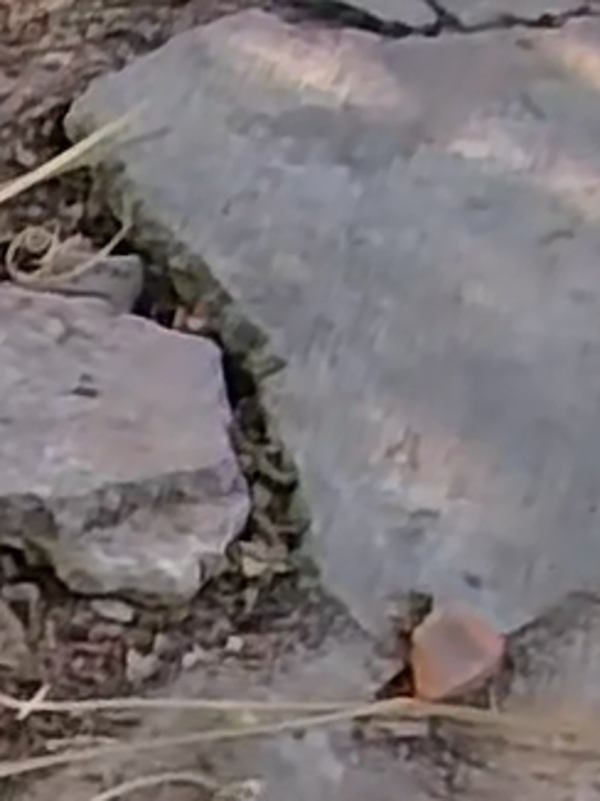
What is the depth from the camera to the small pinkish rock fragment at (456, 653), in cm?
72.1
